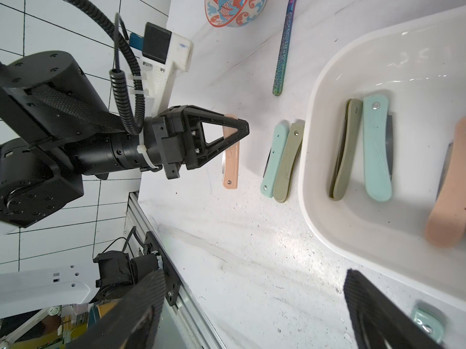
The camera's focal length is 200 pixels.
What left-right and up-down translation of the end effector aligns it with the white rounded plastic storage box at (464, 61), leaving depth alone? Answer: The offset is 0.164 m to the right and 0.086 m up.
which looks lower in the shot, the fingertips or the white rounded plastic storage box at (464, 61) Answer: In the shot, the fingertips appear lower than the white rounded plastic storage box at (464, 61).
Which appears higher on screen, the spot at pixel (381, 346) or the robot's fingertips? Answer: The robot's fingertips are higher in the 2D image.
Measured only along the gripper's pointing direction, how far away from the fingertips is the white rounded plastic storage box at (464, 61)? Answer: About 0.117 m along the axis.
